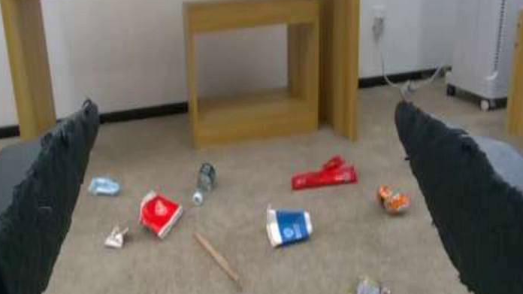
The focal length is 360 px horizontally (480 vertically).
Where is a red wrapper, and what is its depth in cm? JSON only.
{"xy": [162, 213], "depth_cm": 111.2}
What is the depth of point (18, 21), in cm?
131.5
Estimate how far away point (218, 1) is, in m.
1.64
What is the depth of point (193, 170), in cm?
143.6
